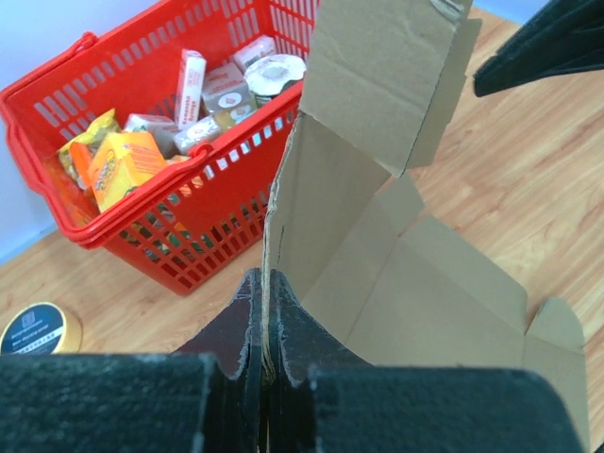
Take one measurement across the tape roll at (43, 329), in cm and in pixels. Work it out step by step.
True size: about 10.5 cm
Edge pixels: (5, 329), (81, 327)
Size in pixels = sqrt((81 - 5)^2 + (329 - 327)^2) = 76 px
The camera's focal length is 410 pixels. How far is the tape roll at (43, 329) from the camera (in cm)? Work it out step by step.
Depth = focal length * true size / size in pixels = 410 * 10.5 / 76 = 56.6 cm
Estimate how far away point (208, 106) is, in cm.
59.8
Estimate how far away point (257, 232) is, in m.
0.590
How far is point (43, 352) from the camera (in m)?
0.545
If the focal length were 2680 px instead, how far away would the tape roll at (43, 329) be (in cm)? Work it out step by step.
Depth = focal length * true size / size in pixels = 2680 * 10.5 / 76 = 370.3 cm
